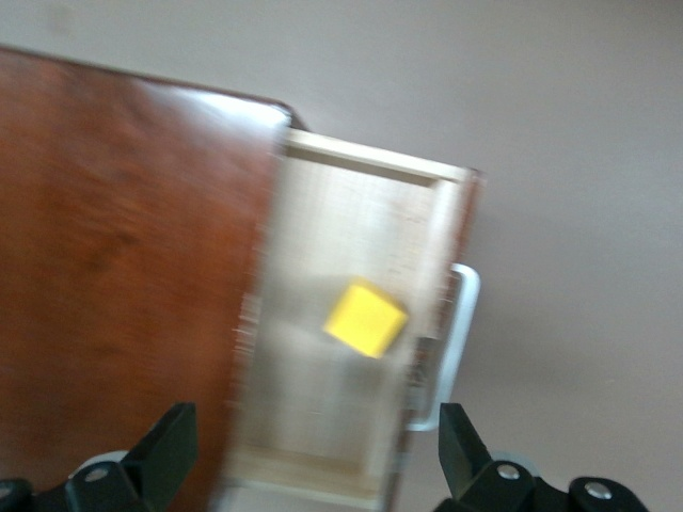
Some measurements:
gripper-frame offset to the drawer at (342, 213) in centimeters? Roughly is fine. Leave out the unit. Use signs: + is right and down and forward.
[+1, -9, +23]
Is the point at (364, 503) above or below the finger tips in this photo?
Below.
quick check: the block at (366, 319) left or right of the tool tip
right
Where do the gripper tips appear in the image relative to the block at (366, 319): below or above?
Below.
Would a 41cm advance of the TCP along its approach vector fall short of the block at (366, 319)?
No.
